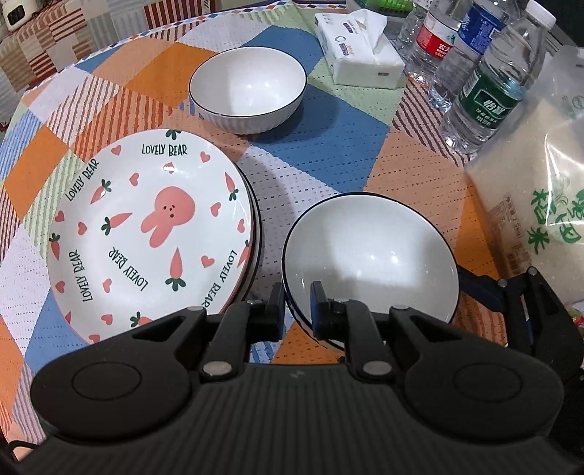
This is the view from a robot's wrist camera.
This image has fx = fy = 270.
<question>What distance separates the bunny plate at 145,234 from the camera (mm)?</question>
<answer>~215 mm</answer>
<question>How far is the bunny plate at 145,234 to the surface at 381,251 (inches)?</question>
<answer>~7.8 in</answer>
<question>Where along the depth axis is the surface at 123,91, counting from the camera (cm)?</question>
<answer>~30.6 cm</answer>
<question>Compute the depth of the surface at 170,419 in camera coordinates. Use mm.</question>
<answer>~40 mm</answer>
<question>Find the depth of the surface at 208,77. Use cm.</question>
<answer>~25.8 cm</answer>
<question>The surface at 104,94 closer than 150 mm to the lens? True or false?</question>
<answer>false</answer>
